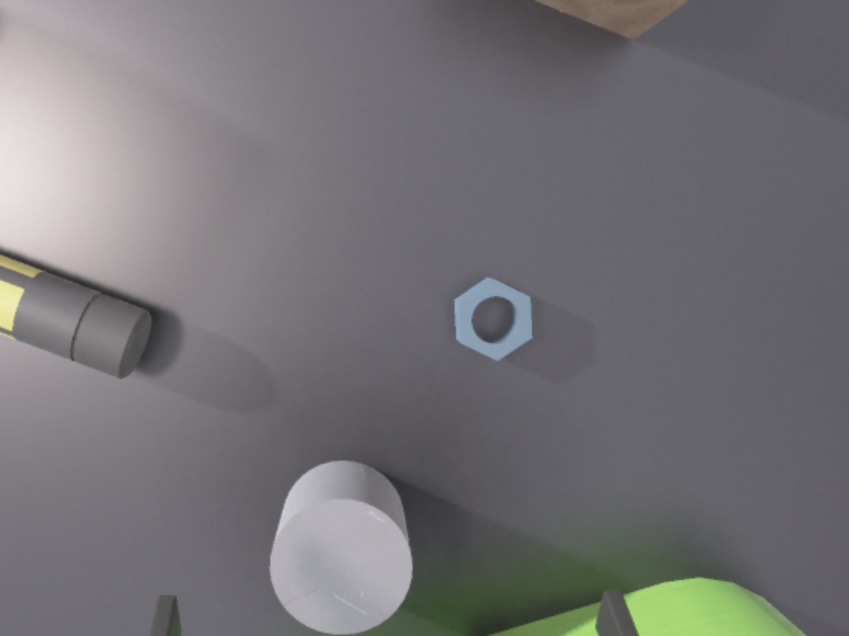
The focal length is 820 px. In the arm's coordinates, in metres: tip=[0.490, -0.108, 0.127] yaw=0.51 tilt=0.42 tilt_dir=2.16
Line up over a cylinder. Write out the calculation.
Cylinder: at (342, 549)
Where the gripper would land: (383, 533)
Gap right in the image: about -0.009 m
Gap up in the image: about -0.003 m
Image right, in the arm's axes = (cos(yaw), sin(yaw)) = (cos(0.51), sin(0.51)) = (0.873, 0.488)
Image up, in the arm's axes = (-sin(yaw), cos(yaw)) = (-0.488, 0.873)
Move = gap right * image right + gap up * image up = -0.009 * (0.873, 0.488) + (-0.003) * (-0.488, 0.873) = (-0.006, -0.007) m
New position = tip + move = (0.490, -0.108) + (-0.006, -0.007) = (0.484, -0.115) m
Distance to move = sqrt((-0.006)^2 + (-0.007)^2) = 0.009 m
Lined up before moving (within 0.02 m)? 0.009 < 0.02, so yes
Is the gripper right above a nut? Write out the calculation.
Nut: at (511, 336)
Where the gripper would land: (383, 533)
Gap right in the image: about 0.030 m
Gap up in the image: about 0.038 m
Image right, in the arm's axes = (cos(yaw), sin(yaw)) = (cos(0.51), sin(0.51)) = (0.873, 0.488)
Image up, in the arm's axes = (-sin(yaw), cos(yaw)) = (-0.488, 0.873)
Move = gap right * image right + gap up * image up = 0.030 * (0.873, 0.488) + 0.038 * (-0.488, 0.873) = (0.008, 0.048) m
New position = tip + move = (0.490, -0.108) + (0.008, 0.048) = (0.498, -0.060) m
Distance to move = sqrt(0.008^2 + 0.048^2) = 0.049 m
Lined up (within 0.02 m)? 0.049 >= 0.02, so no
